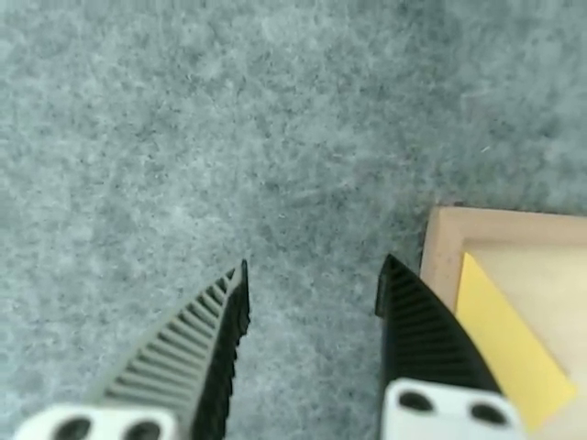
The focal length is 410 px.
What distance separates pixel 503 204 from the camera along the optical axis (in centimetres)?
14.1

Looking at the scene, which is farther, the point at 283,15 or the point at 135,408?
the point at 283,15

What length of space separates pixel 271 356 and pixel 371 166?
74 millimetres

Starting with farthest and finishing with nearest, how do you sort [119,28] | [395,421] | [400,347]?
[119,28] → [400,347] → [395,421]

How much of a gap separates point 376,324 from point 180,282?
0.069 meters

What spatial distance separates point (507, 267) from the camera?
13.8 cm

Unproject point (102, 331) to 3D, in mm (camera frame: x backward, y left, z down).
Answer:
(-140, 64, 37)

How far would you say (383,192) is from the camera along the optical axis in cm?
13.8

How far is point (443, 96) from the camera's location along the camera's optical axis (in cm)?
13.5

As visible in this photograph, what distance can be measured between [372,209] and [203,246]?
58mm

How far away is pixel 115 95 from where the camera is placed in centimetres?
12.7

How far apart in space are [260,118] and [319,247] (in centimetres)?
4.7

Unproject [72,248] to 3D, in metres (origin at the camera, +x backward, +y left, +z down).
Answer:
(-0.135, 0.071, 0.009)

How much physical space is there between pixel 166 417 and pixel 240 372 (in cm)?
7.9

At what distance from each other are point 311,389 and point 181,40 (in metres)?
0.124

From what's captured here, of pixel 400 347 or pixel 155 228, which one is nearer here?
pixel 400 347

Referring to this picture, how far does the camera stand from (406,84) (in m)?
0.134

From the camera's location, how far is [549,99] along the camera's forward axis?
0.138 meters

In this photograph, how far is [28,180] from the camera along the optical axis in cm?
13.0

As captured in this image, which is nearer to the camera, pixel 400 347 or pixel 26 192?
pixel 400 347

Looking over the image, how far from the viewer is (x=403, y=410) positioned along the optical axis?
74 mm

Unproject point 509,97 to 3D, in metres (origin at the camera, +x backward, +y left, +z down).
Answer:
(-0.137, -0.072, -0.040)

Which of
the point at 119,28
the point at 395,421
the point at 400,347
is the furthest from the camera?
the point at 119,28
